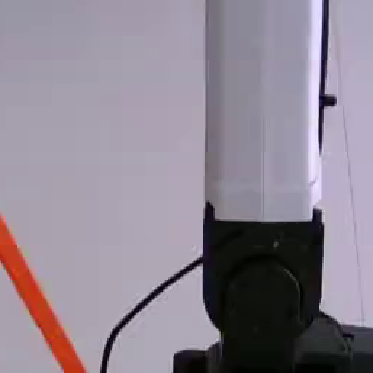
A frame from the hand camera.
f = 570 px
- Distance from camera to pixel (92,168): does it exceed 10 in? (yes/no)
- Yes
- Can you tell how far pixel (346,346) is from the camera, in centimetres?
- 29.8 cm
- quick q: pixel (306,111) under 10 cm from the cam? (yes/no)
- No
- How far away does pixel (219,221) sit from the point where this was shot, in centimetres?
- 27.1 cm
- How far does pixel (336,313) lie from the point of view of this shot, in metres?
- 0.825 m
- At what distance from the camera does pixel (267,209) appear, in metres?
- 0.270 m
